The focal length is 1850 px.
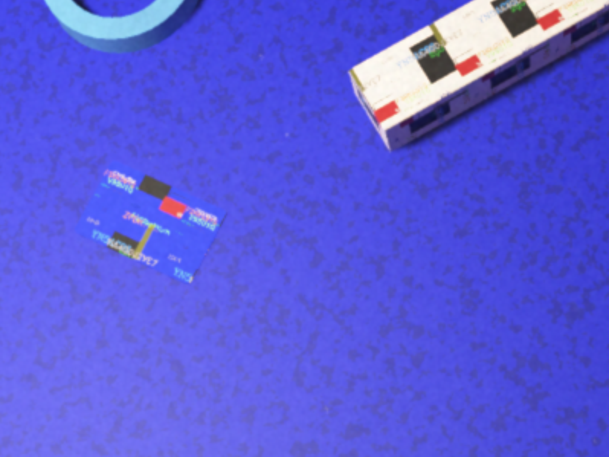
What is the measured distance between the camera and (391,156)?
3.891ft

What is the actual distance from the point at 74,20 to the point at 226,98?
0.112 metres

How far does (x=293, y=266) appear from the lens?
3.848 ft

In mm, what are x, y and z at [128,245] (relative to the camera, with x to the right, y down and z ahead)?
(-112, 11, 1191)

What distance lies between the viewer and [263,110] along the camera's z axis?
1207mm

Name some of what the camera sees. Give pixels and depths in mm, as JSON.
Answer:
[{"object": "card", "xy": [150, 222], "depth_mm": 1194}]

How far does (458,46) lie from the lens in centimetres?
115.7

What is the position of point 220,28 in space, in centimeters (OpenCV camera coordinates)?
(-5.5, -13.2, 122.9)

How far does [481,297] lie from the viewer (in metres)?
1.150

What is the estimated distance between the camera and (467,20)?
3.809 feet

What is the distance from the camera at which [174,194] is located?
3.928 ft

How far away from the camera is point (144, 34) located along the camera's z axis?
1212 millimetres
